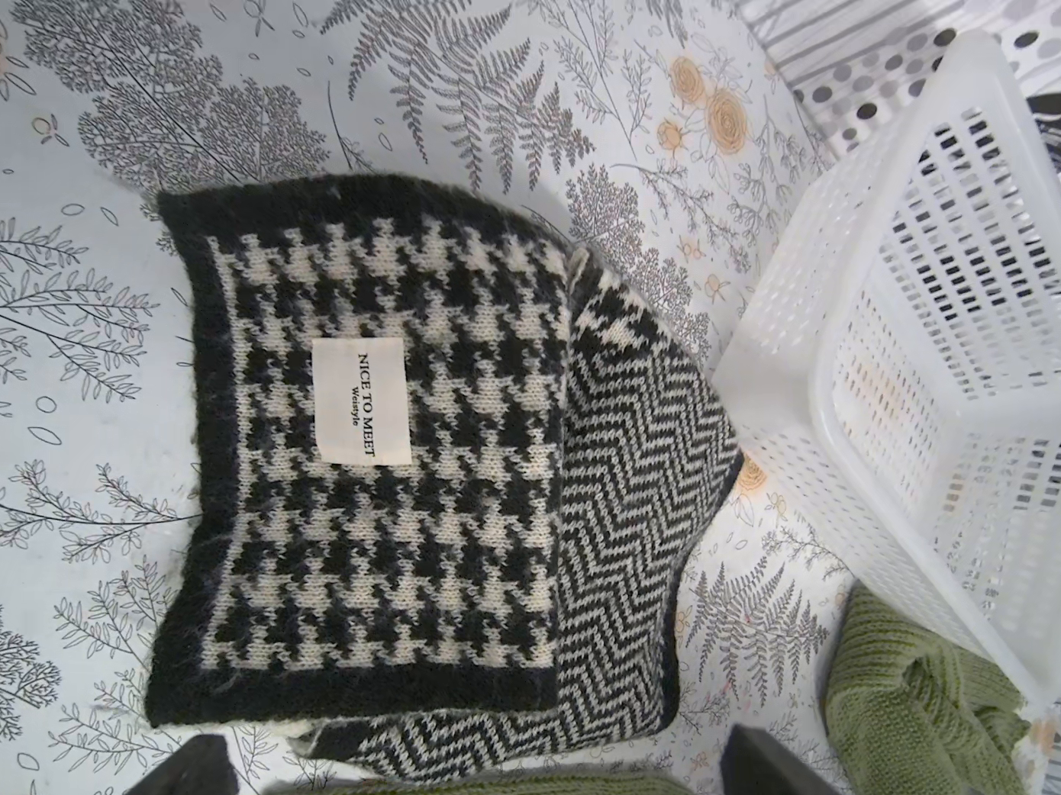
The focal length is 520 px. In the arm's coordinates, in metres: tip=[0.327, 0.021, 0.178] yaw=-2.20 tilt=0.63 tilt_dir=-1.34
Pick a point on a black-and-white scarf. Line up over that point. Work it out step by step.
Black-and-white scarf: pixel (403, 555)
Where the gripper would land: (337, 594)
Offset right in the picture ≈ 0.026 m
Offset up in the picture ≈ 0.013 m
Picture right, in the arm's axes = (cos(yaw), sin(yaw)) = (cos(-2.20), sin(-2.20)) = (-0.589, -0.808)
Picture up, in the arm's axes = (-sin(yaw), cos(yaw)) = (0.808, -0.589)
Move = offset right * picture right + offset up * picture up = 0.026 * (-0.589, -0.808) + 0.013 * (0.808, -0.589) = (-0.005, -0.029) m
Target = tip + move = (0.327, 0.021) + (-0.005, -0.029) = (0.322, -0.008) m
Distance to move = sqrt((-0.005)^2 + (-0.029)^2) = 0.029 m
Lined up before the move (within 0.02 m)? 0.029 >= 0.02, so no
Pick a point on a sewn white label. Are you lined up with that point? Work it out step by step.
Sewn white label: pixel (363, 399)
Where the gripper would land: (337, 594)
Offset right in the picture ≈ 0.011 m
Offset up in the picture ≈ 0.073 m
Picture right, in the arm's axes = (cos(yaw), sin(yaw)) = (cos(-2.20), sin(-2.20)) = (-0.589, -0.808)
Picture up, in the arm's axes = (-sin(yaw), cos(yaw)) = (0.808, -0.589)
Move = offset right * picture right + offset up * picture up = 0.011 * (-0.589, -0.808) + 0.073 * (0.808, -0.589) = (0.053, -0.052) m
Target = tip + move = (0.327, 0.021) + (0.053, -0.052) = (0.380, -0.031) m
Distance to move = sqrt(0.053^2 + (-0.052)^2) = 0.074 m
Lined up (within 0.02 m)? 0.074 >= 0.02, so no
